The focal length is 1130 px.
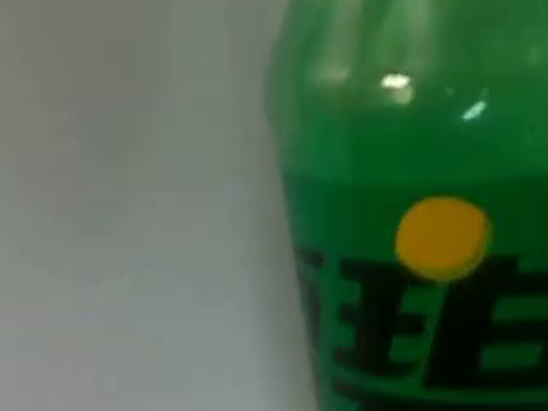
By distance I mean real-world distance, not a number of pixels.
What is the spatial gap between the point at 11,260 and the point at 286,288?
4.4cm

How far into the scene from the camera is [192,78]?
0.177 metres

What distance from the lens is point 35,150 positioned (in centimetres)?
17.6

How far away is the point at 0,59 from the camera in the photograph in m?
0.173

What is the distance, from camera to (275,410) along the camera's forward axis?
19.0cm

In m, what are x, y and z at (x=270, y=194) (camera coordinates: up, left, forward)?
(0.002, 0.001, 0.183)

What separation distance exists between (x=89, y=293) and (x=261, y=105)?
4.1 centimetres

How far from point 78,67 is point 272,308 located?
0.050m

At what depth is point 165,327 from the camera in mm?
185

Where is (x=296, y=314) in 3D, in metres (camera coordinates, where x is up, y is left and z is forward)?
(-0.018, -0.004, 0.187)

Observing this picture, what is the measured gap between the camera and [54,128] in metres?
0.176

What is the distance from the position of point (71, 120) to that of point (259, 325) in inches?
1.78

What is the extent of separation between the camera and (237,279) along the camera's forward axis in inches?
7.27

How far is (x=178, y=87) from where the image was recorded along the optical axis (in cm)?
17.7

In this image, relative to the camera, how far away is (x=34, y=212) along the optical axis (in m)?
0.178

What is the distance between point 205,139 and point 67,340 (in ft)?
0.130

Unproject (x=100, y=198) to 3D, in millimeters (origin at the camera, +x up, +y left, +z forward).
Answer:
(1, 27, 179)
